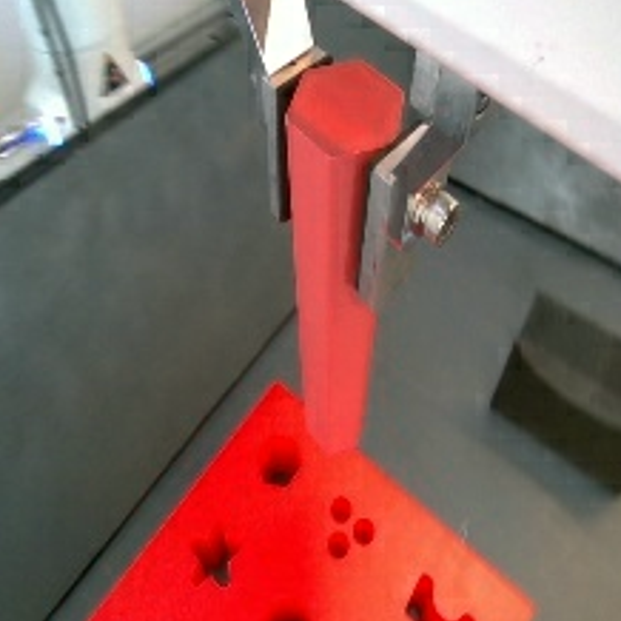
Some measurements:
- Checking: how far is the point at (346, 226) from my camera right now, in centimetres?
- 13.4 cm
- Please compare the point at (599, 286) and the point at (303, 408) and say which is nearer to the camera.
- the point at (303, 408)
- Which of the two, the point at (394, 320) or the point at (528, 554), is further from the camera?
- the point at (394, 320)
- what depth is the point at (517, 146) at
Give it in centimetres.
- 57.1 cm
